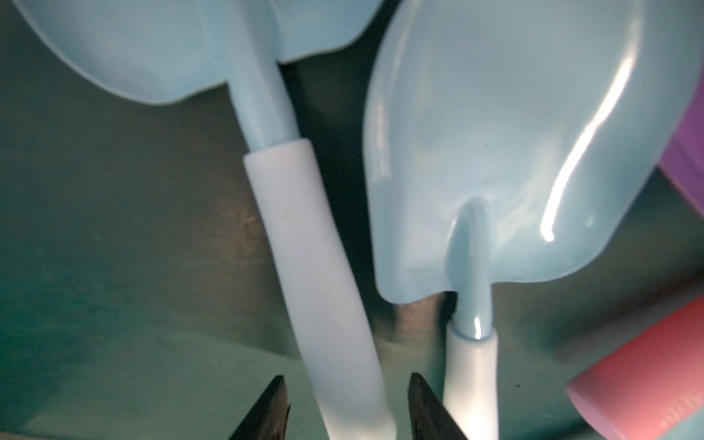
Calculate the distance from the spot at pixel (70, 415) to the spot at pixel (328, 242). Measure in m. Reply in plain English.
The direct distance between the spot at pixel (70, 415) and the spot at pixel (328, 242) works out to 0.164 m.
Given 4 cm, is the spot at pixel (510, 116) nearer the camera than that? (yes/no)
no
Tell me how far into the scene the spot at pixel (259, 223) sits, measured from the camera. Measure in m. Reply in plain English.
The spot at pixel (259, 223) sits 0.079 m from the camera.
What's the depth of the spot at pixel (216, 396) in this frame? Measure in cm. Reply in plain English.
The distance from the camera to the spot at pixel (216, 396) is 11.8 cm.
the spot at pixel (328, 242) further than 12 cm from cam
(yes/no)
no
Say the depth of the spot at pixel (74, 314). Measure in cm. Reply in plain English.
The camera sees the spot at pixel (74, 314) at a depth of 9.2 cm.
